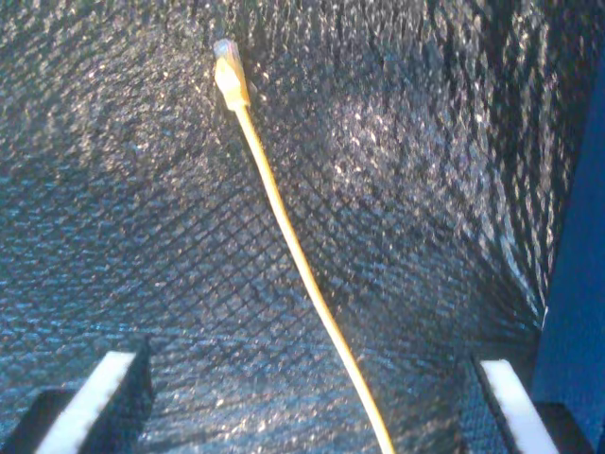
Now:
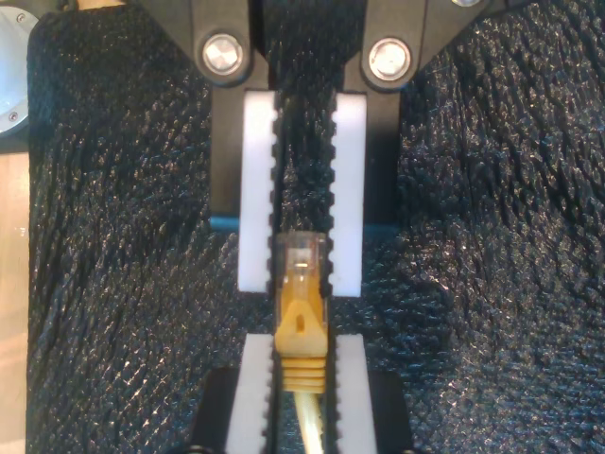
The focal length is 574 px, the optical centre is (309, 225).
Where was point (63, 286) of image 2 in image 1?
out of view
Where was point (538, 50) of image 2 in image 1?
out of view
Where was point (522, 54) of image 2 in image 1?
out of view
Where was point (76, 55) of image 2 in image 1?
out of view
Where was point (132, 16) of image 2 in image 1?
out of view
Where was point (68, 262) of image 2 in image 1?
out of view
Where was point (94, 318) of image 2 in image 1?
out of view
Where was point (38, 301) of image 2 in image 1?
out of view
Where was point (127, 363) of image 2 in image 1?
out of view
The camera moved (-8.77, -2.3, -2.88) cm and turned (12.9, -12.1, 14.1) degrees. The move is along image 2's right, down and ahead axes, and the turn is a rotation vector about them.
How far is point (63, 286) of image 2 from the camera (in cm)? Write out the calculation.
Match in image 1: out of view, so can't triangulate
Depth ≈ 40.1 cm
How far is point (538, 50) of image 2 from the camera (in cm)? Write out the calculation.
Match in image 1: out of view, so can't triangulate
Depth ≈ 35.9 cm
